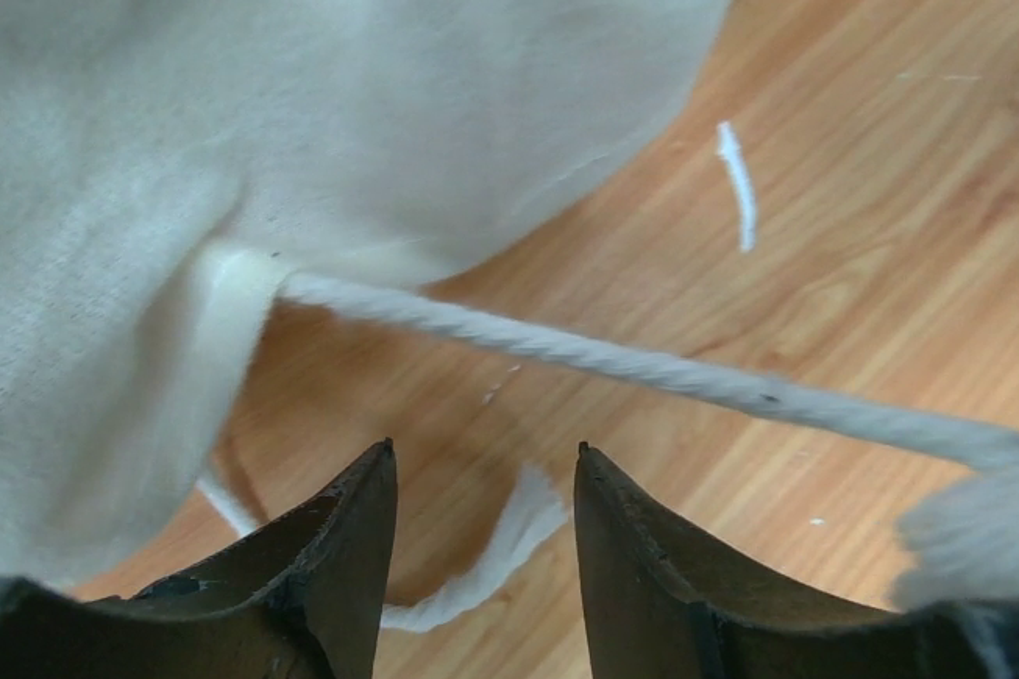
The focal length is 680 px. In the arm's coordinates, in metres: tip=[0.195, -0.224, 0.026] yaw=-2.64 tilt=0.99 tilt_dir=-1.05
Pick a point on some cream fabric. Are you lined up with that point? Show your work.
Cream fabric: at (102, 156)
Going straight down, the gripper lands at: (488, 459)
Error right in the image ≈ -0.039 m
Error up in the image ≈ 0.033 m
Image right, in the arm's axes = (cos(yaw), sin(yaw)) = (cos(-2.64), sin(-2.64)) = (-0.877, -0.481)
Image up, in the arm's axes = (-sin(yaw), cos(yaw)) = (0.481, -0.877)
Move = error right * image right + error up * image up = -0.039 * (-0.877, -0.481) + 0.033 * (0.481, -0.877) = (0.050, -0.010) m
New position = tip + move = (0.195, -0.224) + (0.050, -0.010) = (0.245, -0.234) m
Distance to move = sqrt(0.050^2 + (-0.010)^2) = 0.051 m
Lined up (within 0.02 m)? 0.051 >= 0.02, so no
